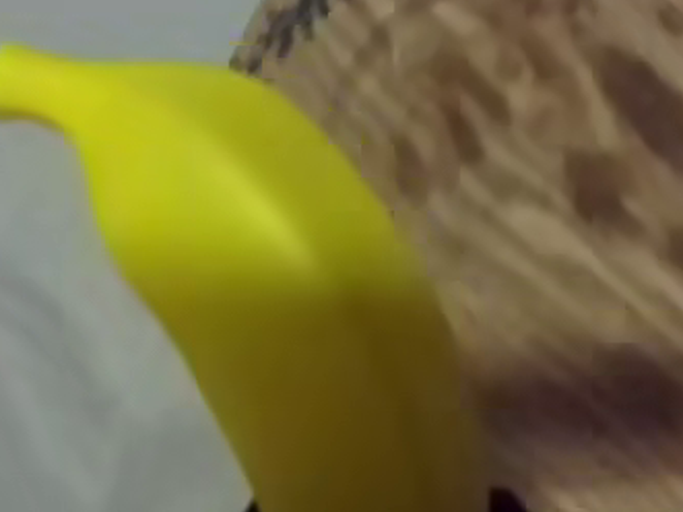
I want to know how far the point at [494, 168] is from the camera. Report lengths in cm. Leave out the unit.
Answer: 31.9
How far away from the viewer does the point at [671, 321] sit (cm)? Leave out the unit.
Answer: 29.6
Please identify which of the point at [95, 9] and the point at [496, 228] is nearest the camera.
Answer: point at [496, 228]
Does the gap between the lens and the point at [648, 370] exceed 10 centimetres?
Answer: Yes.
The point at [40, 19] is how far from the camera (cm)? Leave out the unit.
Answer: 40.9
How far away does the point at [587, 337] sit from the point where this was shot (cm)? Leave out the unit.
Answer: 31.0
